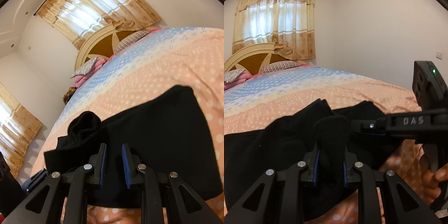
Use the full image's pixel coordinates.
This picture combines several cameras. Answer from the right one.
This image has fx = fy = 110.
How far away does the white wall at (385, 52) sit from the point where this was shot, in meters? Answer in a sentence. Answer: As far as I can tell, the white wall at (385, 52) is 1.17 m from the camera.
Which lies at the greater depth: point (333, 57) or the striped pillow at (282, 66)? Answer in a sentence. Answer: Of point (333, 57) and the striped pillow at (282, 66), the one farther from the camera is point (333, 57).
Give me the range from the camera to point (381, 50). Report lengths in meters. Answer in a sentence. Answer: Seen from the camera, point (381, 50) lies at a depth of 1.21 m.
